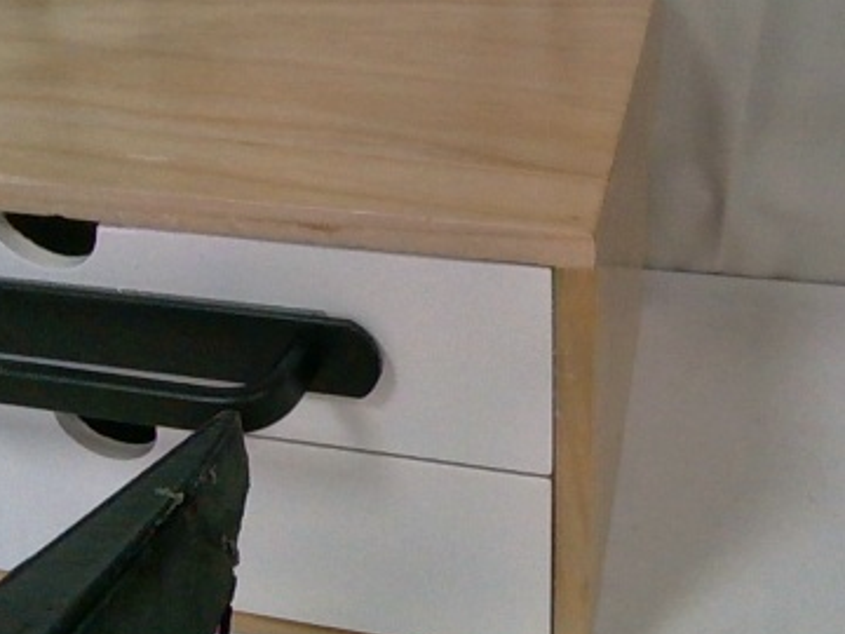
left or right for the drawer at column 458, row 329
left
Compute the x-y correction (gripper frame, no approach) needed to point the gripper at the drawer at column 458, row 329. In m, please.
left by 0.031, then down by 0.094
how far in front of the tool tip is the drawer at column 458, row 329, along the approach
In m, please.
0.146
